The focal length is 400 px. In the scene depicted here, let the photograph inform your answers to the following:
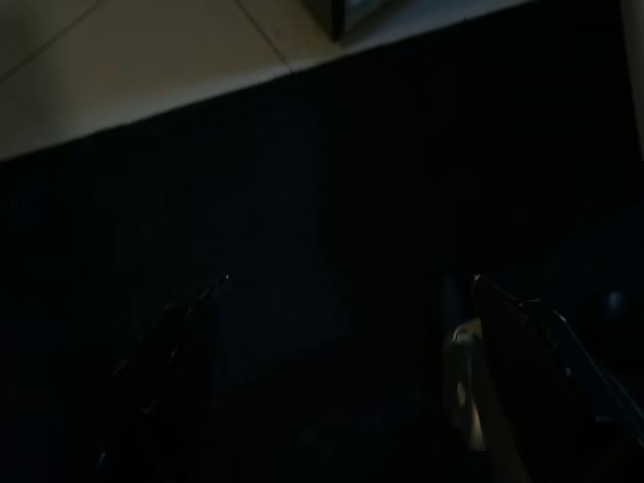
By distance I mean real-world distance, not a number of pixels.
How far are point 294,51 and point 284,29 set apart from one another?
42mm

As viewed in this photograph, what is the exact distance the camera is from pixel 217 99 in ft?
2.227

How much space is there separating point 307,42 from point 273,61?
0.065 m

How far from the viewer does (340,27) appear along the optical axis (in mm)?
641

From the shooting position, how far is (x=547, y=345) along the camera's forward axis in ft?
0.242

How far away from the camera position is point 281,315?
2.174ft

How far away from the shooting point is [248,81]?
0.675m

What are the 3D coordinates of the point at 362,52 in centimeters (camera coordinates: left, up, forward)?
(-6.7, 31.4, 65.8)

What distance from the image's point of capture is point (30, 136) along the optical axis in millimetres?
782

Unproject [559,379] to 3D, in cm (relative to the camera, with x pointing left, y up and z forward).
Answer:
(-4.2, -2.4, 7.1)

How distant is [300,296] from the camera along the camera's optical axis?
66.1 centimetres

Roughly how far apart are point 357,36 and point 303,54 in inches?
3.71

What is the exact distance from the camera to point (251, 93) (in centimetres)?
67.1

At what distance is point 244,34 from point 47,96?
428 millimetres

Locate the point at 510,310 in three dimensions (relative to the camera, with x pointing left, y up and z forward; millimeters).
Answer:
(-41, -15, 87)

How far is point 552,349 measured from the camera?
0.073 meters
